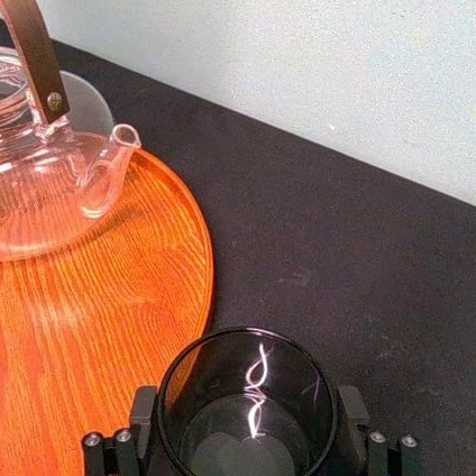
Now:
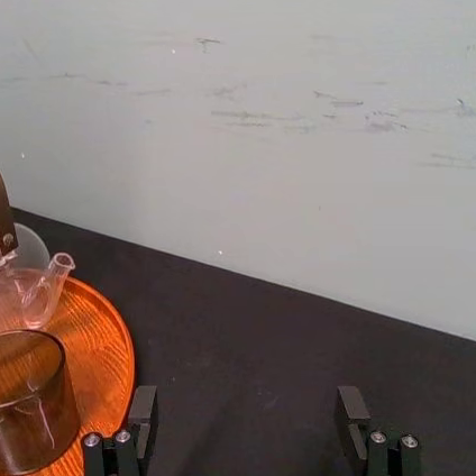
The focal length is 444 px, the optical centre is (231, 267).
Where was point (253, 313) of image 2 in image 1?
[368, 217]
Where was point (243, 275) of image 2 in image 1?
[357, 161]
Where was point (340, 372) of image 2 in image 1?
out of view
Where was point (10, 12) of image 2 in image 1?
out of view
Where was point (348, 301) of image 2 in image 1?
out of view
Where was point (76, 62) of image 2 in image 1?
out of view
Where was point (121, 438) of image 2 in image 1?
on the gripper
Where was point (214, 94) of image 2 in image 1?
out of view
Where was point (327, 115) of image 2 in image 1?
out of view
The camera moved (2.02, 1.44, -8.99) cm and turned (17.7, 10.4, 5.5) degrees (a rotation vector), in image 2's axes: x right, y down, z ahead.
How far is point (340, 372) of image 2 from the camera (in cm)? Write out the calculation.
Same point in image 1: out of view, so can't triangulate
Depth ~ 35.3 cm
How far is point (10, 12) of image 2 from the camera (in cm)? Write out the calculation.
Same point in image 1: out of view, so can't triangulate
Depth ~ 46.3 cm
